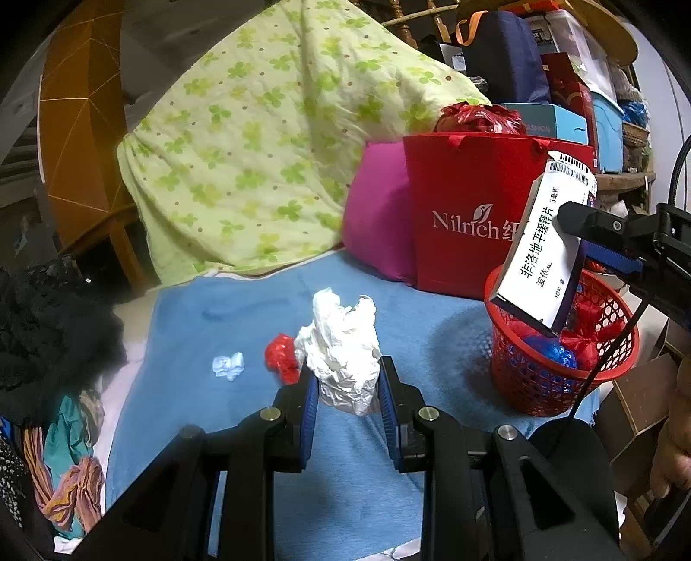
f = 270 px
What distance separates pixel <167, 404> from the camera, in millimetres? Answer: 417mm
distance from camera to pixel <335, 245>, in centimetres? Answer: 100cm
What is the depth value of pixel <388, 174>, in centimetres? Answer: 59cm
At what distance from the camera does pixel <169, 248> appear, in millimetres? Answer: 989mm
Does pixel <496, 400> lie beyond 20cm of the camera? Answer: Yep
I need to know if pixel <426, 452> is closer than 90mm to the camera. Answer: Yep
